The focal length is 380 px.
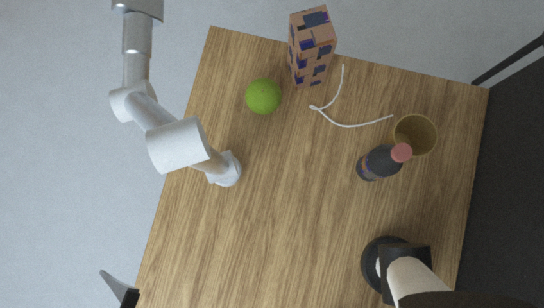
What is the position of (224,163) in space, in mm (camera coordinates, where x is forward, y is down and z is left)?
(658, 17, 83)

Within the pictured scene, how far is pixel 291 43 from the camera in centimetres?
72.9

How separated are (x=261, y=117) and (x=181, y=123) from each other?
45.4cm

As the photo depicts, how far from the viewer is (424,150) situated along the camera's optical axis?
0.76m

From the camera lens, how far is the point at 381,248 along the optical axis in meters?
0.69

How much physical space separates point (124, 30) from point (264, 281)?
55.1cm

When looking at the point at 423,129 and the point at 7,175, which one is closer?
the point at 423,129

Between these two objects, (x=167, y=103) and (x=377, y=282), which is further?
(x=167, y=103)

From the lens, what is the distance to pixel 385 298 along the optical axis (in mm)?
675

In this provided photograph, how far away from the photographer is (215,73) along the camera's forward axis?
875 mm

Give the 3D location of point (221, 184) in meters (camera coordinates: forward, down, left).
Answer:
(0.803, 0.064, 0.106)

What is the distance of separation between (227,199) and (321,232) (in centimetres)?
21.6

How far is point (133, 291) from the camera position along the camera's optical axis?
0.51 m

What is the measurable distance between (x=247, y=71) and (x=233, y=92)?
0.190ft

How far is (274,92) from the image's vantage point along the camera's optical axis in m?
0.80

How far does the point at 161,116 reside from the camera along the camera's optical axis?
459 millimetres

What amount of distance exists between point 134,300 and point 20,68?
5.058 feet

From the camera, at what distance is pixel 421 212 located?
2.687 feet

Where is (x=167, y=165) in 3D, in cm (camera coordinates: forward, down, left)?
(41.3, 1.3, 11.3)

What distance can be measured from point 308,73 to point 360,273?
431 mm

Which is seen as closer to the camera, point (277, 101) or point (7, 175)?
point (277, 101)
